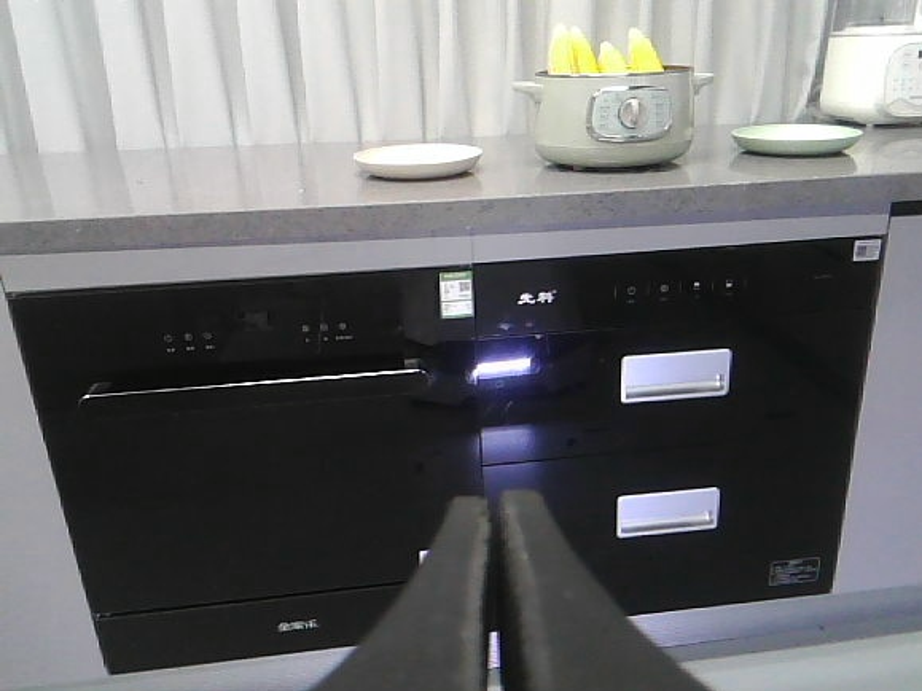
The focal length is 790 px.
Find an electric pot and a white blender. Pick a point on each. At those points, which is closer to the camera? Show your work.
Electric pot: pixel (599, 120), depth ~ 111.0 cm
White blender: pixel (889, 59), depth ~ 144.9 cm
Depths: 111.0 < 144.9
Closer to the camera: electric pot
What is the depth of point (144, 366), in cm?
105.1
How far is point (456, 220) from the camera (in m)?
1.03
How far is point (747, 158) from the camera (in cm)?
123.8
